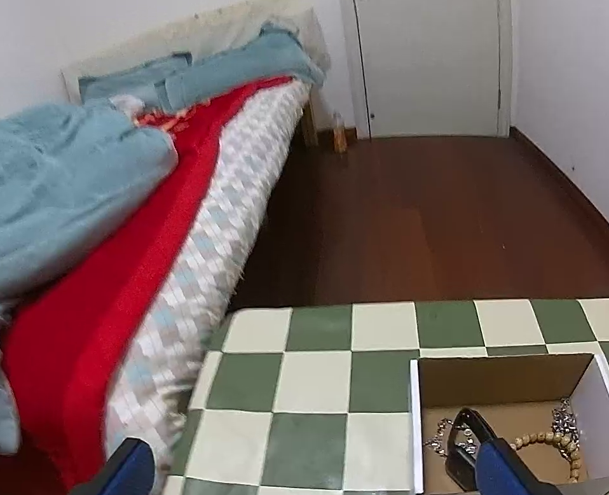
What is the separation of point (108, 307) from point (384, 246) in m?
1.036

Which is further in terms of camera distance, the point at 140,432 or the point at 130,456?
the point at 140,432

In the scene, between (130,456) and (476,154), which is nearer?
(130,456)

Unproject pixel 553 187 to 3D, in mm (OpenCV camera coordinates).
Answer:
(1190, -350, 1611)

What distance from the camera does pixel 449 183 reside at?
170.5cm

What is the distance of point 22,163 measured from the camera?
777mm

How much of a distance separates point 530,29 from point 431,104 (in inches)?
30.39

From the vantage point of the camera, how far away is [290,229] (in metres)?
1.541

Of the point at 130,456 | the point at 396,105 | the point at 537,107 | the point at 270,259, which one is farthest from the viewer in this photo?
the point at 396,105

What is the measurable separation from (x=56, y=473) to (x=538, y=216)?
1.714 meters

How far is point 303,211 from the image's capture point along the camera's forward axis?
1.651 metres

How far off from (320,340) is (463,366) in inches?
7.13

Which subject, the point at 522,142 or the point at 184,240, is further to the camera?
the point at 522,142

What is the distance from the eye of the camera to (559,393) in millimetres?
310

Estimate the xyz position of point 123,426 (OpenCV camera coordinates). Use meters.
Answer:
(-0.203, 0.187, 0.361)

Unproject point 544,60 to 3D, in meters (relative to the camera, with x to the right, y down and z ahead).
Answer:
(1.154, -1.002, 1.522)

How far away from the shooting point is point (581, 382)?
29.1 cm

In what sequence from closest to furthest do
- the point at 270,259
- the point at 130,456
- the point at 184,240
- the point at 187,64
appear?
the point at 130,456
the point at 184,240
the point at 270,259
the point at 187,64

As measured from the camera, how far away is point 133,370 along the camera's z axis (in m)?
0.414

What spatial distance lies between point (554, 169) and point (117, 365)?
198.5 cm

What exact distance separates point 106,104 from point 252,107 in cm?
53.0

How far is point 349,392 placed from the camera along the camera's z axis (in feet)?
1.232

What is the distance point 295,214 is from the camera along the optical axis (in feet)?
5.375
